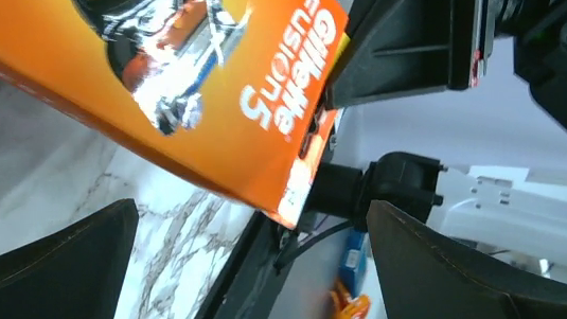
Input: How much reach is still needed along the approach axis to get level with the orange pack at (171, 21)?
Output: 0.032 metres
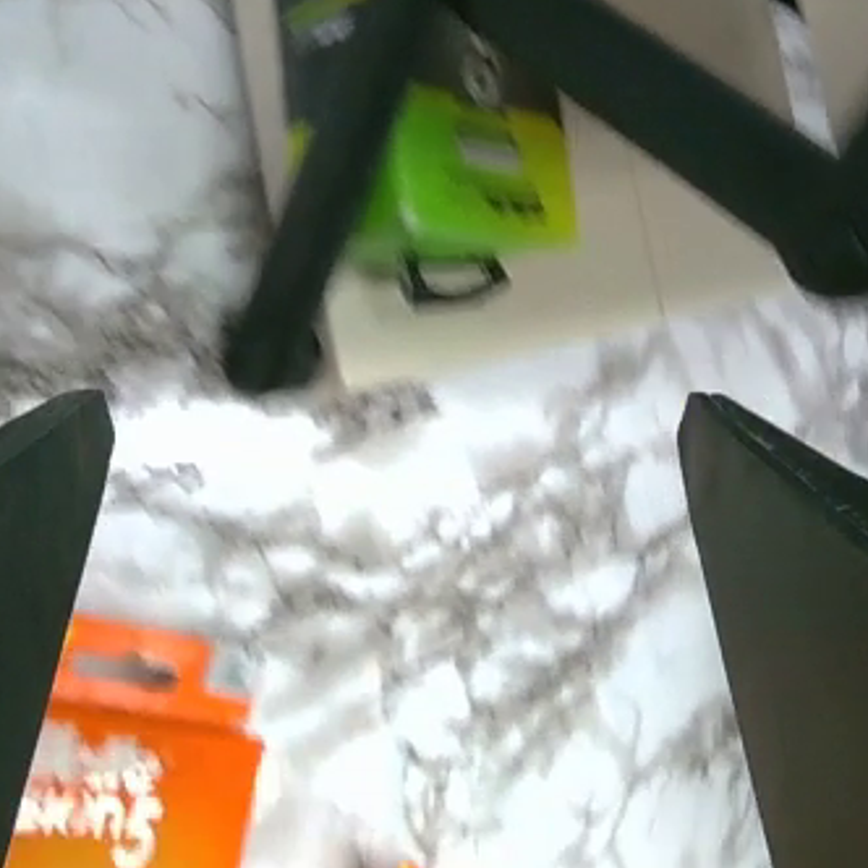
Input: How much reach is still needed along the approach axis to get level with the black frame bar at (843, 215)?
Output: 0.066 metres
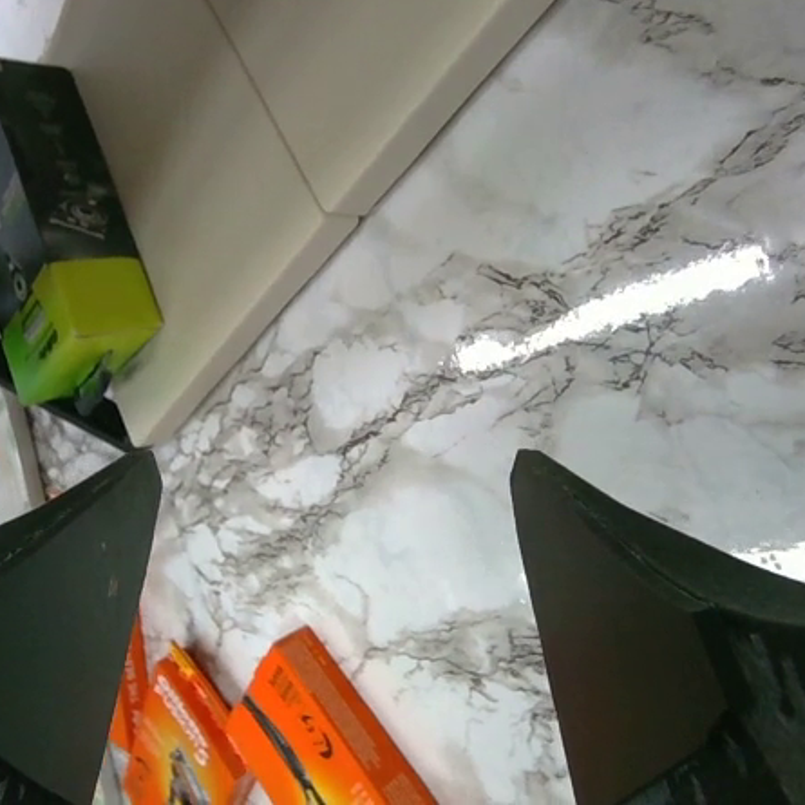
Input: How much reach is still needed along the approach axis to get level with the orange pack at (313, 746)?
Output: 0.011 metres
